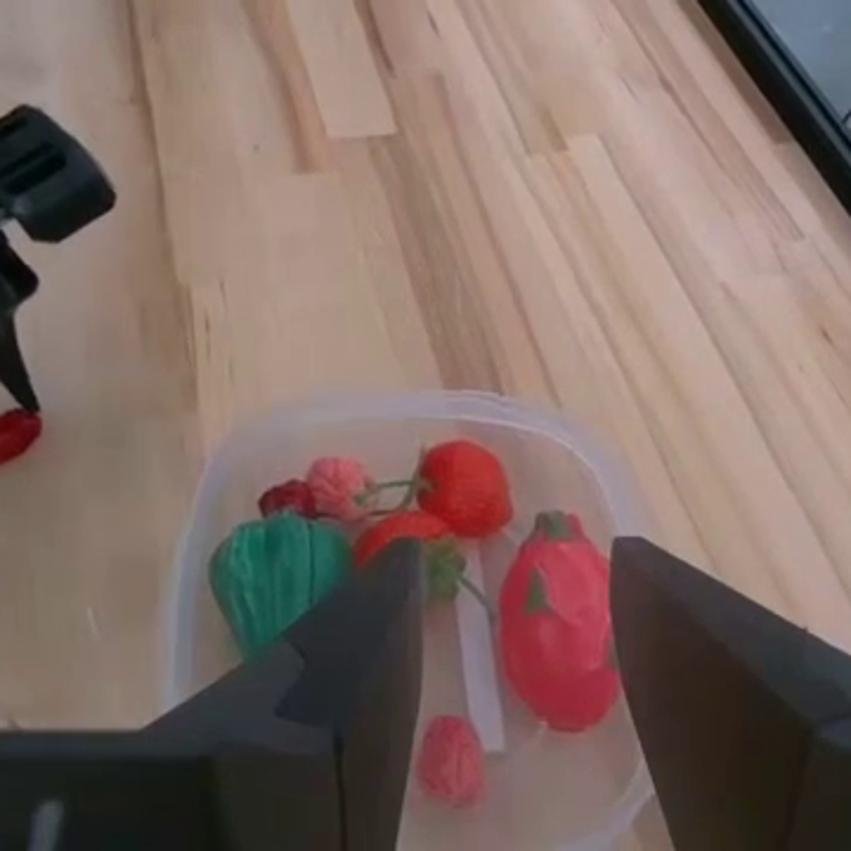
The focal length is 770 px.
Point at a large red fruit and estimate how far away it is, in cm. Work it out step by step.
Pixel: (464, 481)
Edge pixels: (465, 440), (465, 535)
Apparent size = 535 - 440 = 95 px
Actual size: about 3.7 cm
Distance from the camera = focal length * actual size / apparent size = 770 * 3.7 / 95 = 30.0 cm
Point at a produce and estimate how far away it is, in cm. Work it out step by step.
Pixel: (280, 566)
Edge pixels: (224, 610), (325, 525)
Apparent size = sqrt((325 - 224)^2 + (610 - 525)^2) = 132 px
Actual size: about 4.5 cm
Distance from the camera = focal length * actual size / apparent size = 770 * 4.5 / 132 = 26.2 cm
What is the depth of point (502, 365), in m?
0.37
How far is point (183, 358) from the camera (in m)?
0.35
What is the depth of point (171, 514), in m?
0.32
